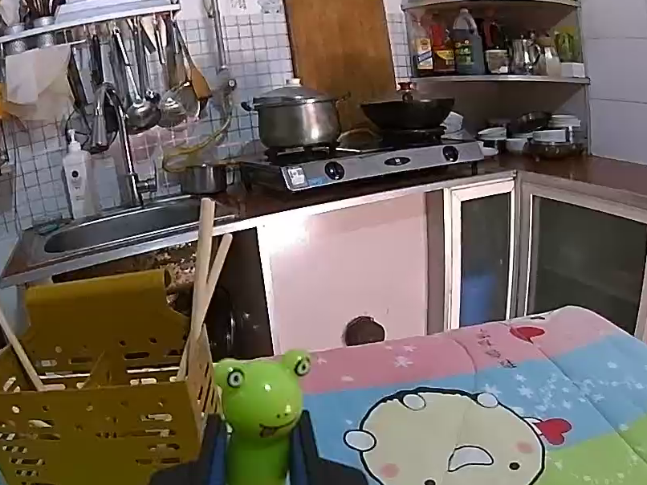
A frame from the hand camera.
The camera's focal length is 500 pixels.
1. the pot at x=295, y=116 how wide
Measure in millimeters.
around 247 millimetres
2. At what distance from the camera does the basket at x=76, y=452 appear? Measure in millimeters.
around 282 millimetres
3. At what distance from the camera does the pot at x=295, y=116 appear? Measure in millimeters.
around 1314 millimetres
